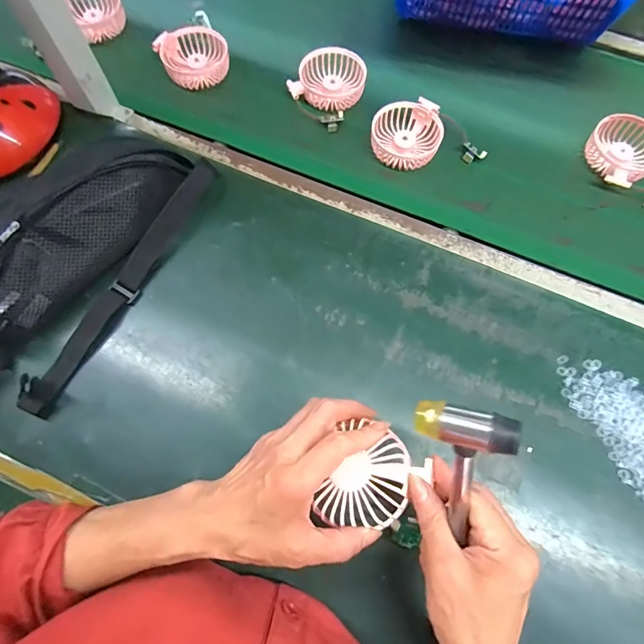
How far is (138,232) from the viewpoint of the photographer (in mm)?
447

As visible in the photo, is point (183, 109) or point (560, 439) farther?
point (183, 109)

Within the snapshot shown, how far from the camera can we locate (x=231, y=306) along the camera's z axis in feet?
1.45

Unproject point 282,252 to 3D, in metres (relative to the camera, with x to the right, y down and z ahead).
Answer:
(-0.047, -0.082, 0.474)

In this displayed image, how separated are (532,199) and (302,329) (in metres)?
0.34

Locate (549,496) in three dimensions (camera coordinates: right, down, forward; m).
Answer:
(0.219, 0.168, 0.383)

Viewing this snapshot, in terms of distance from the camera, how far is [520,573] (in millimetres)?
239

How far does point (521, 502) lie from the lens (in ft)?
1.25

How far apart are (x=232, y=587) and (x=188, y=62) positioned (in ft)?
2.04

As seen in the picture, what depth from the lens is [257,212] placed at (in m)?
0.49

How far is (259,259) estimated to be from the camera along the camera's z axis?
0.47 metres

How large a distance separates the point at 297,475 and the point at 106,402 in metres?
0.25

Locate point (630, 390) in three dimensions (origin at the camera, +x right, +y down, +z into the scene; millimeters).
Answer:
(317, 70, 409)

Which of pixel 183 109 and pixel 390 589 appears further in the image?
pixel 183 109

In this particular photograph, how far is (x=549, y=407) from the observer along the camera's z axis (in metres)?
0.41

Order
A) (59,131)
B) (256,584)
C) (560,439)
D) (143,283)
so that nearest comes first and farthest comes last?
(256,584) < (560,439) < (143,283) < (59,131)

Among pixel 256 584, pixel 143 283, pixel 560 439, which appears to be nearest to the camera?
pixel 256 584

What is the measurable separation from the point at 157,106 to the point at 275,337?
36.3 cm

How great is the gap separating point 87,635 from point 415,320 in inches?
14.54

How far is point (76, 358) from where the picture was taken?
42.2 cm

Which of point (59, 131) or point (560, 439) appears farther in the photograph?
point (59, 131)

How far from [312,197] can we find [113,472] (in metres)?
0.37

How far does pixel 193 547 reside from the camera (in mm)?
279
